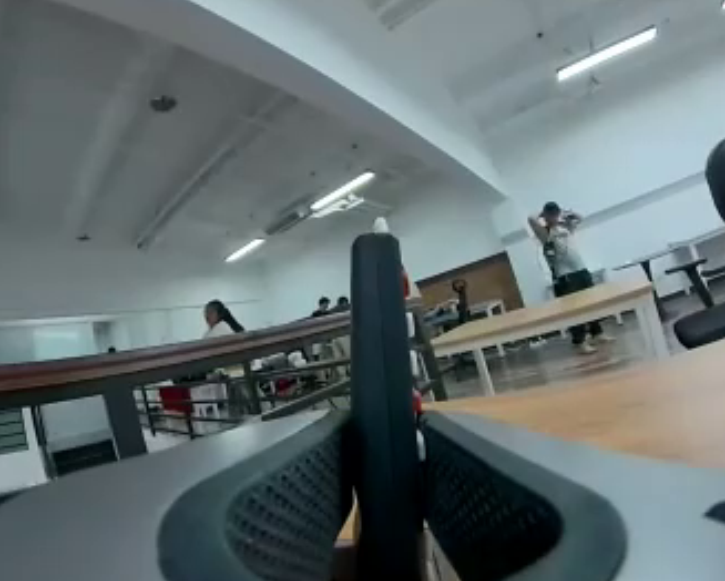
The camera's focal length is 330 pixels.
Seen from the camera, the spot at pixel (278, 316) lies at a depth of 223.7 inches.
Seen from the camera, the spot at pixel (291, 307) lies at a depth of 223.0 inches.
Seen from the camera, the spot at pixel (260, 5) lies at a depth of 49.0 inches.
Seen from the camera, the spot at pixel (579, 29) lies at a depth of 99.2 inches.
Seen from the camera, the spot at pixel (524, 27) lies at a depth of 99.6 inches.
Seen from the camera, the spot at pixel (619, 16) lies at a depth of 89.9 inches.
